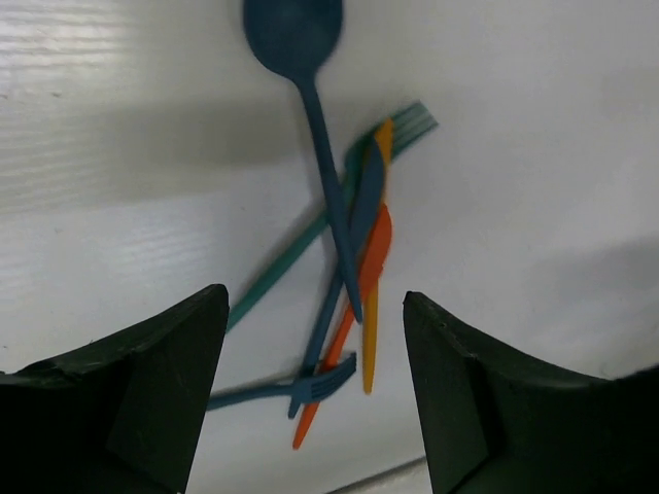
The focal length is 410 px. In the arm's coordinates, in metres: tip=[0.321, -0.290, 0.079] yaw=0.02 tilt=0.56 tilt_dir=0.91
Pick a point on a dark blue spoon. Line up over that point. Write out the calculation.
Dark blue spoon: at (291, 35)
Where the gripper would land: (271, 230)
Error right in the picture ≈ 0.010 m
Error up in the picture ≈ 0.087 m
Picture right, in the arm's axes = (cos(yaw), sin(yaw)) = (cos(0.02), sin(0.02)) = (1.000, 0.020)
Picture up, in the arm's axes = (-sin(yaw), cos(yaw)) = (-0.020, 1.000)
Move = error right * picture right + error up * picture up = 0.010 * (1.000, 0.020) + 0.087 * (-0.020, 1.000) = (0.008, 0.087) m
Target = tip + move = (0.321, -0.290) + (0.008, 0.087) = (0.329, -0.203) m
Length of the move = sqrt(0.008^2 + 0.087^2) = 0.087 m
Lined up before moving (within 0.02 m)? 0.087 >= 0.02, so no
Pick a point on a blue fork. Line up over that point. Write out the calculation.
Blue fork: at (316, 388)
Where the gripper would land: (271, 230)
Error right in the picture ≈ 0.021 m
Error up in the picture ≈ -0.107 m
Picture right, in the arm's axes = (cos(yaw), sin(yaw)) = (cos(0.02), sin(0.02)) = (1.000, 0.020)
Picture up, in the arm's axes = (-sin(yaw), cos(yaw)) = (-0.020, 1.000)
Move = error right * picture right + error up * picture up = 0.021 * (1.000, 0.020) + (-0.107) * (-0.020, 1.000) = (0.023, -0.107) m
Target = tip + move = (0.321, -0.290) + (0.023, -0.107) = (0.344, -0.397) m
Length of the move = sqrt(0.023^2 + (-0.107)^2) = 0.109 m
Lined up before moving (within 0.02 m)? 0.109 >= 0.02, so no
